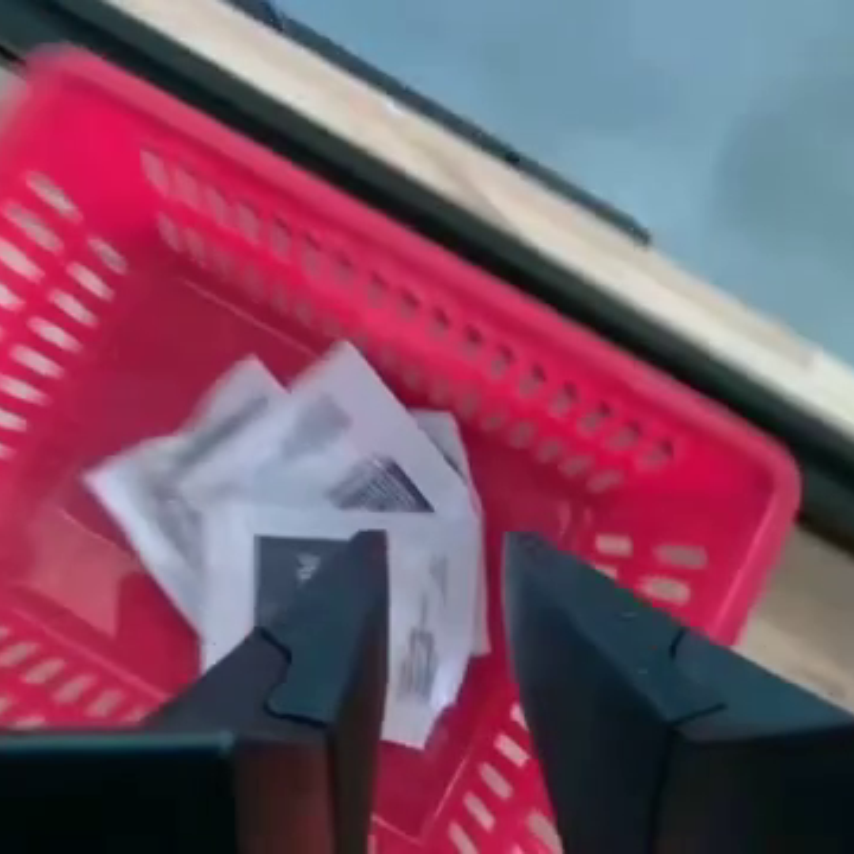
### What lateral correction lines the TCP up with the white packet at 269,544, in centimeters? Roughly is fine. Positive means right.
-3

### If the end effector travels 13 centimeters straight along where it's pointed, does it stop short of the white packet at 269,544? Reply YES or NO.
NO

